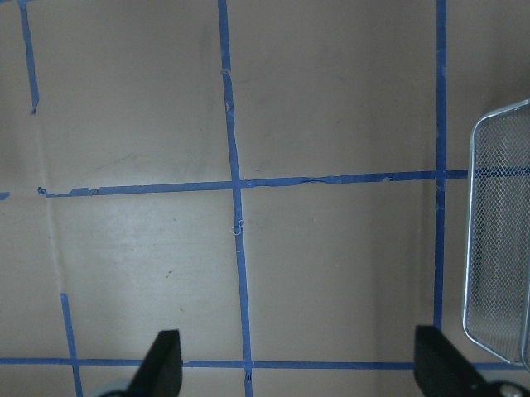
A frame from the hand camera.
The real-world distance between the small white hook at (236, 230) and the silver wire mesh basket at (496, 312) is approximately 13 inches.
